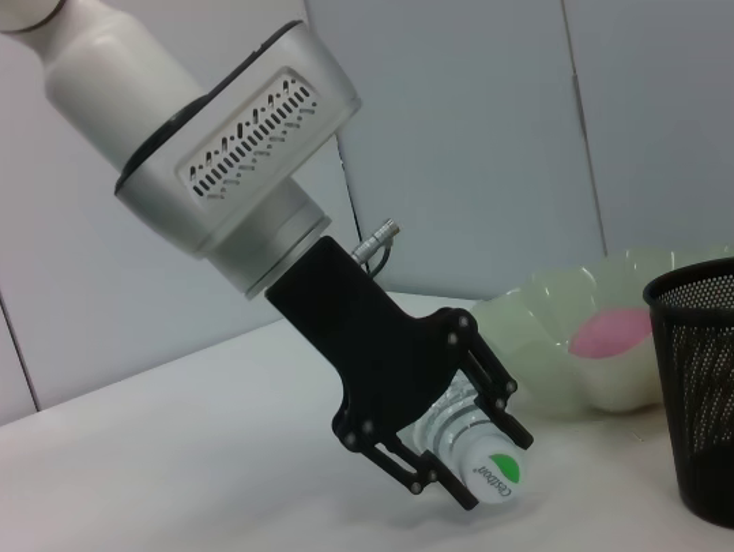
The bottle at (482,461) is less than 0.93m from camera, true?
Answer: Yep.
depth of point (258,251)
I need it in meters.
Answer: Approximately 0.369m.
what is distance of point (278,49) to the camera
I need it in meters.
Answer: Approximately 0.330m.
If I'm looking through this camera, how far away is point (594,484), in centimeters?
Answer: Approximately 42.9cm.
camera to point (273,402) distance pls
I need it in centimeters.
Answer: Approximately 68.0cm.
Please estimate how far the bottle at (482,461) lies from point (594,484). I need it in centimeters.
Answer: Approximately 6.7cm.
